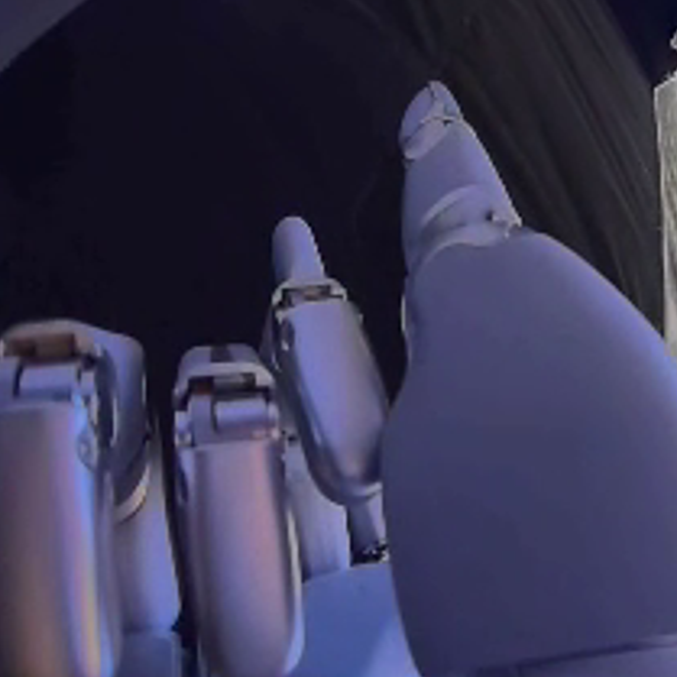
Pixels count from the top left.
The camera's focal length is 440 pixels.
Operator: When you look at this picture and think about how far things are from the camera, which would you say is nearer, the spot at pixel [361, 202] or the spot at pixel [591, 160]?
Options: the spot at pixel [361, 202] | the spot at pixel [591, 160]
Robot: the spot at pixel [361, 202]
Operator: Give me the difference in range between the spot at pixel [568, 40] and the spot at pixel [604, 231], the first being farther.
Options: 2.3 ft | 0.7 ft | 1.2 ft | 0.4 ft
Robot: 0.7 ft
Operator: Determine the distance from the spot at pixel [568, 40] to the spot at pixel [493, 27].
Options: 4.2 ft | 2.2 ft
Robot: 2.2 ft
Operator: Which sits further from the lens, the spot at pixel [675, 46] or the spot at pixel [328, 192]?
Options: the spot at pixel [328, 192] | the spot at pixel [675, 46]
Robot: the spot at pixel [675, 46]
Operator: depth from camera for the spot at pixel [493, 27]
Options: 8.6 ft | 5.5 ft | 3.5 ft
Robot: 3.5 ft
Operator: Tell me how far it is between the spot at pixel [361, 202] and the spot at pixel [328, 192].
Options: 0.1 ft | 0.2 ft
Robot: 0.2 ft
